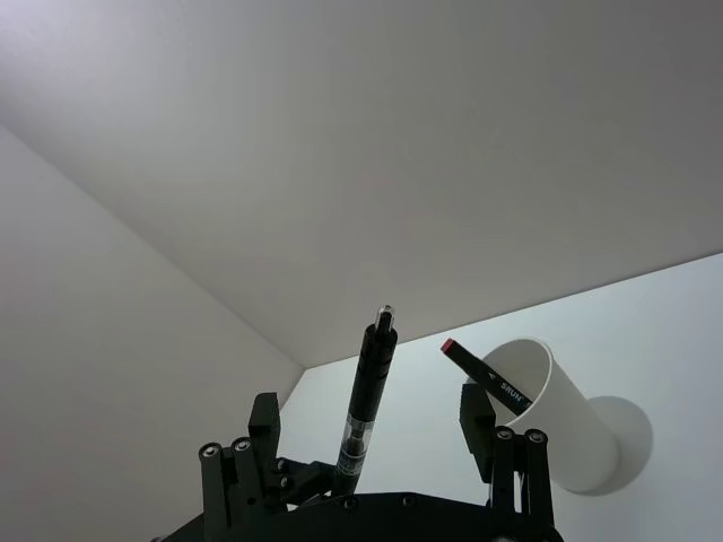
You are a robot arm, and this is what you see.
The distance from the camera to the spot at 682,308 is 16.3 inches.
The distance between the lens and the spot at 211,142 is 25.3 inches.
Depth-wise, of the spot at 28,408 and the spot at 332,125, the nearer is the spot at 332,125.
